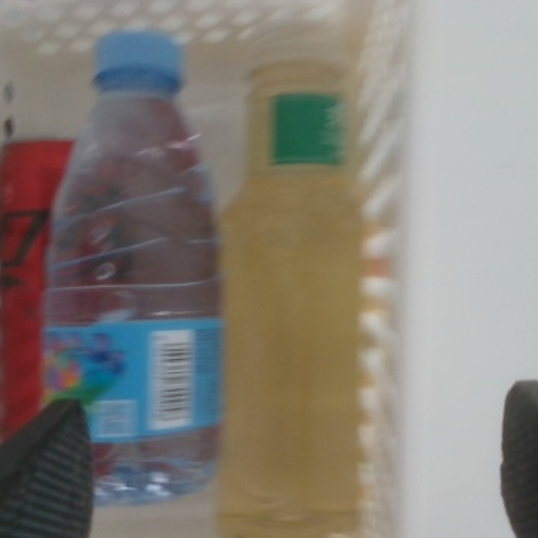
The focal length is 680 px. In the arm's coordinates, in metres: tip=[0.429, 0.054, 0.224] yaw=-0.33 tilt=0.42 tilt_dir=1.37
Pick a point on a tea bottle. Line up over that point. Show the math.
Tea bottle: pixel (289, 316)
Going straight down, the gripper lands at: (316, 372)
Gap right in the picture ≈ -0.009 m
Gap up in the picture ≈ 0.021 m
Picture right, in the arm's axes = (cos(yaw), sin(yaw)) = (cos(-0.33), sin(-0.33)) = (0.946, -0.324)
Picture up, in the arm's axes = (-sin(yaw), cos(yaw)) = (0.324, 0.946)
Move = gap right × picture right + gap up × picture up = -0.009 × (0.946, -0.324) + 0.021 × (0.324, 0.946) = (-0.002, 0.023) m
Goal = tip + move = (0.429, 0.054) + (-0.002, 0.023) = (0.427, 0.077) m
Distance to move = √((-0.002)² + 0.023²) = 0.023 m
Lined up before the move (within 0.02 m)? 0.023 ≥ 0.02, so no
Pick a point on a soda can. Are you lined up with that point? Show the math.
Soda can: pixel (29, 284)
Going straight down, the gripper lands at: (316, 372)
Gap right in the picture ≈ -0.120 m
Gap up in the picture ≈ 0.037 m
Picture right, in the arm's axes = (cos(yaw), sin(yaw)) = (cos(-0.33), sin(-0.33)) = (0.946, -0.324)
Picture up, in the arm's axes = (-sin(yaw), cos(yaw)) = (0.324, 0.946)
Move = gap right × picture right + gap up × picture up = -0.120 × (0.946, -0.324) + 0.037 × (0.324, 0.946) = (-0.102, 0.074) m
Goal = tip + move = (0.429, 0.054) + (-0.102, 0.074) = (0.327, 0.128) m
Distance to move = √((-0.102)² + 0.074²) = 0.126 m
Lined up (within 0.02 m)? 0.126 ≥ 0.02, so no
